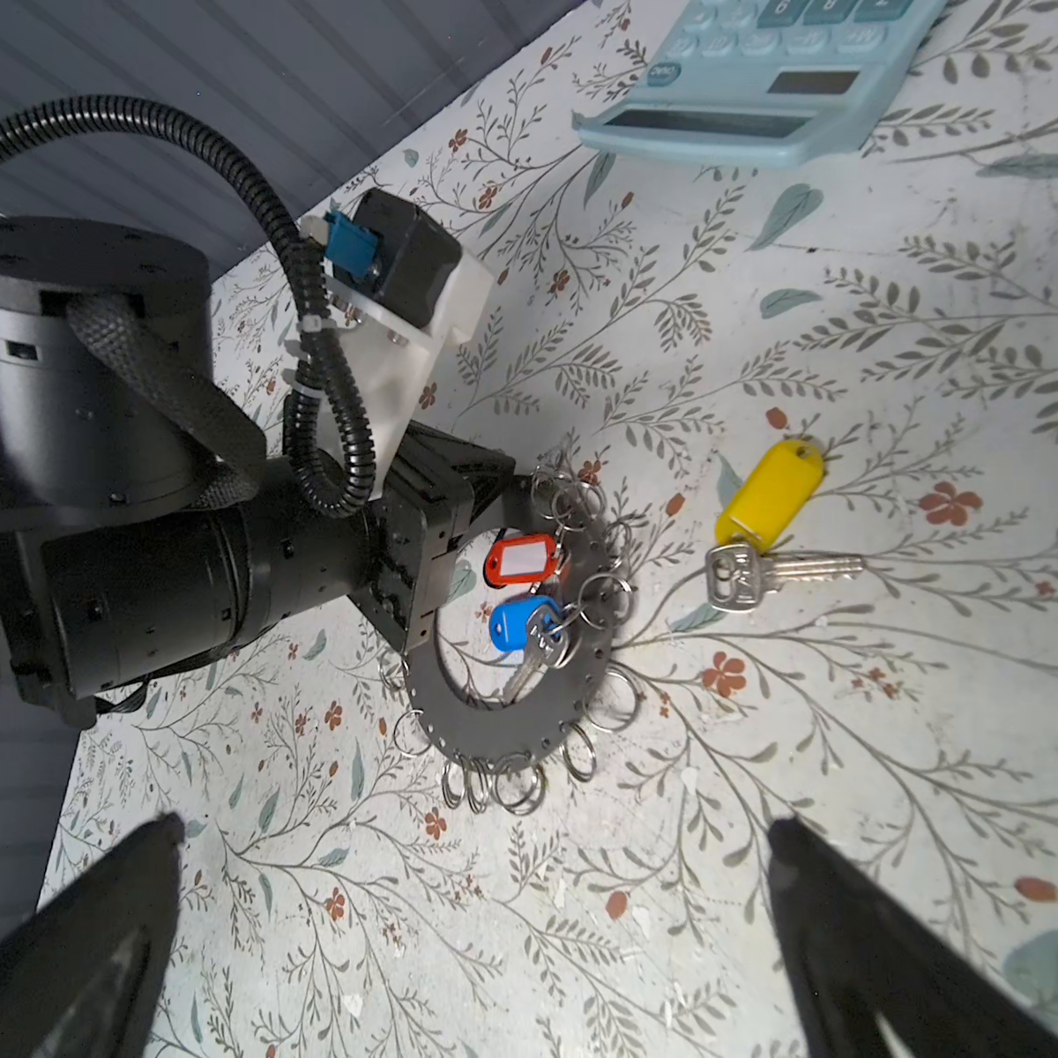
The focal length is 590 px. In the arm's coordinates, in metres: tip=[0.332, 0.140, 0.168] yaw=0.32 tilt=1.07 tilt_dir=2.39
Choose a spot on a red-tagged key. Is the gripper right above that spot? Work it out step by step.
Red-tagged key: at (525, 556)
Going straight down, the gripper lands at: (769, 817)
Offset right in the picture ≈ -0.083 m
Offset up in the picture ≈ 0.103 m
Picture right, in the arm's axes = (cos(yaw), sin(yaw)) = (cos(0.32), sin(0.32)) = (0.949, 0.315)
Picture up, in the arm's axes = (-sin(yaw), cos(yaw)) = (-0.315, 0.949)
Move = offset right × picture right + offset up × picture up = -0.083 × (0.949, 0.315) + 0.103 × (-0.315, 0.949) = (-0.111, 0.072) m
Goal = tip + move = (0.332, 0.140) + (-0.111, 0.072) = (0.221, 0.212) m
Distance to move = √((-0.111)² + 0.072²) = 0.132 m
Lined up (within 0.02 m)? 0.132 ≥ 0.02, so no
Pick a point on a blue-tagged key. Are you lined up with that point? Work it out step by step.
Blue-tagged key: at (508, 629)
Going straight down, the gripper lands at: (769, 817)
Offset right in the picture ≈ -0.100 m
Offset up in the picture ≈ 0.075 m
Picture right, in the arm's axes = (cos(yaw), sin(yaw)) = (cos(0.32), sin(0.32)) = (0.949, 0.315)
Picture up, in the arm's axes = (-sin(yaw), cos(yaw)) = (-0.315, 0.949)
Move = offset right × picture right + offset up × picture up = -0.100 × (0.949, 0.315) + 0.075 × (-0.315, 0.949) = (-0.119, 0.040) m
Goal = tip + move = (0.332, 0.140) + (-0.119, 0.040) = (0.213, 0.180) m
Distance to move = √((-0.119)² + 0.040²) = 0.126 m
Lined up (within 0.02 m)? 0.126 ≥ 0.02, so no
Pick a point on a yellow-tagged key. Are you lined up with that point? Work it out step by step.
Yellow-tagged key: at (784, 479)
Going straight down, the gripper lands at: (769, 817)
Offset right in the picture ≈ 0.030 m
Offset up in the picture ≈ 0.109 m
Picture right, in the arm's axes = (cos(yaw), sin(yaw)) = (cos(0.32), sin(0.32)) = (0.949, 0.315)
Picture up, in the arm's axes = (-sin(yaw), cos(yaw)) = (-0.315, 0.949)
Move = offset right × picture right + offset up × picture up = 0.030 × (0.949, 0.315) + 0.109 × (-0.315, 0.949) = (-0.006, 0.113) m
Goal = tip + move = (0.332, 0.140) + (-0.006, 0.113) = (0.326, 0.253) m
Distance to move = √((-0.006)² + 0.113²) = 0.113 m
Lined up (within 0.02 m)? 0.113 ≥ 0.02, so no
